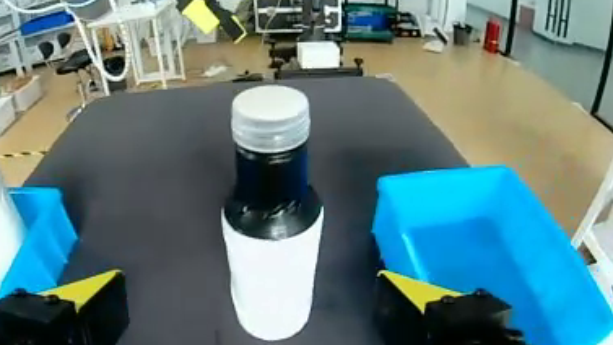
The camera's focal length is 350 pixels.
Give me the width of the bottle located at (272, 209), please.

5.8 cm

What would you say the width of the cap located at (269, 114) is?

3.8 cm

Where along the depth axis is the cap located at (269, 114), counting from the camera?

16.3 cm

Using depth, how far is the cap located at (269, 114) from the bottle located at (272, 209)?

5.3 cm

